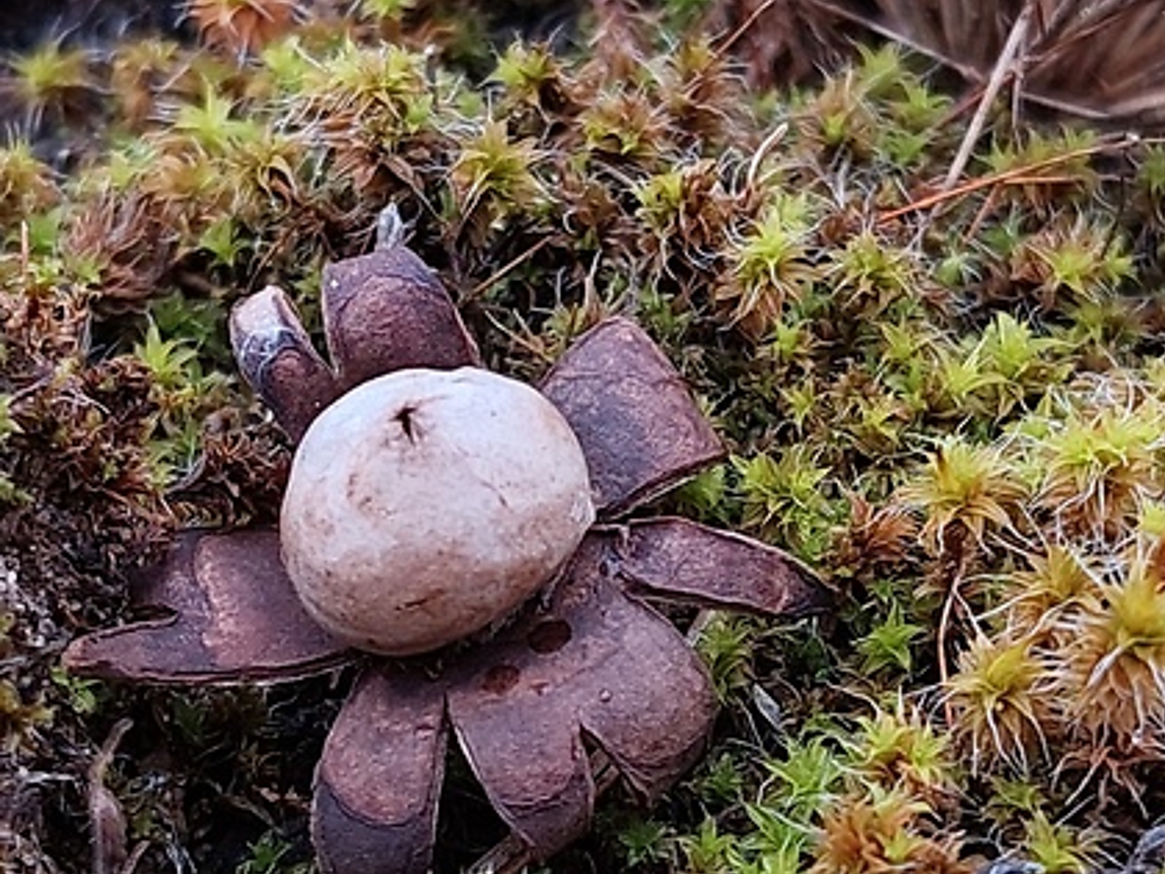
Operator: Estimate the camera's range to point (1122, 284). Roughly is fine.
Robot: 225 millimeters
Operator: Where along the depth axis is point (689, 217), counting from the camera? Roughly is fine.
Robot: 213 millimeters
Operator: Let me know the depth of the brown twig near (1008, 176). Roughly is fine.
Robot: 224 millimeters
Operator: What is the depth value of the brown fungal ray near (214, 620)? Roughly is fine.
Robot: 190 millimeters
Operator: Distance from the brown fungal ray near (214, 620) to the brown twig near (1008, 176)? Roughly is fine.
Robot: 74 millimeters
Operator: What depth does the camera see point (156, 312) at? Roughly is fine.
Robot: 213 millimeters
